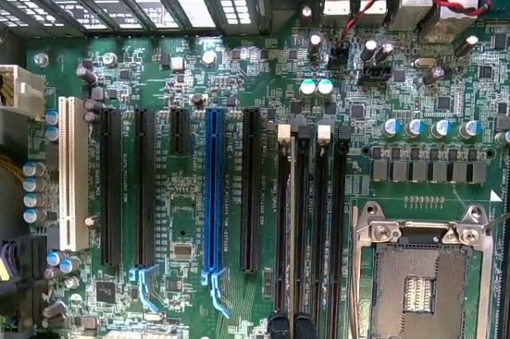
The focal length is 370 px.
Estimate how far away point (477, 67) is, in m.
0.194
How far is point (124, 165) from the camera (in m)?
0.213
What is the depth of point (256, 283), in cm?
21.2
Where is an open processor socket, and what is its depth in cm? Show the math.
Pixel: (417, 289)
Endpoints: (353, 282), (489, 288)
Apparent span = √((489 − 353)² + (288 − 282)²) = 136 px
Physical span ≈ 7.6 cm
Depth = focal length × physical span ÷ apparent span = 370 × 7.6 ÷ 136 = 20.7 cm
